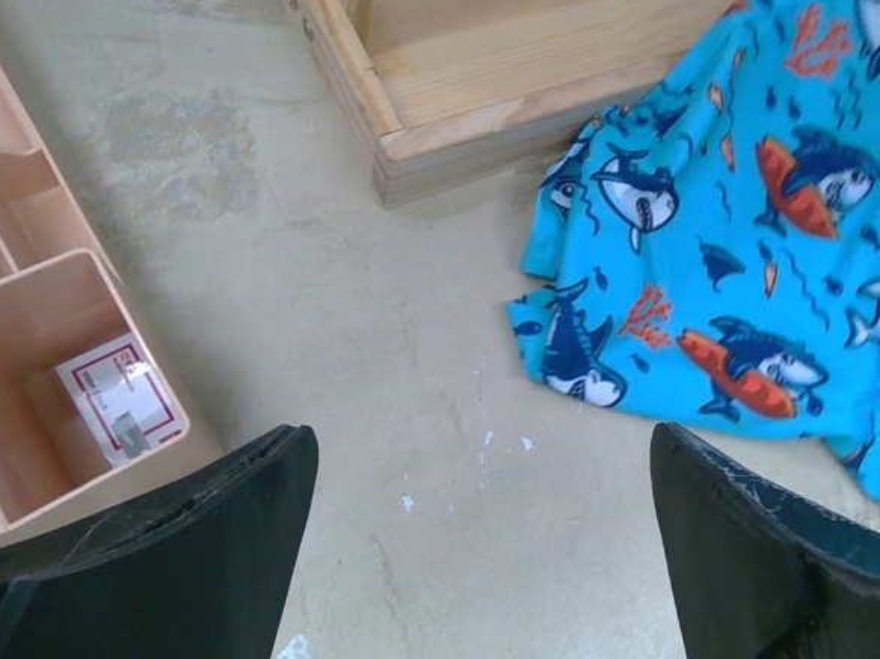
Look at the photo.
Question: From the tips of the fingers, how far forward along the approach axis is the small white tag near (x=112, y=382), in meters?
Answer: ~0.10 meters

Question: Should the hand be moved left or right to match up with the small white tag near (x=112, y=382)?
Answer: left

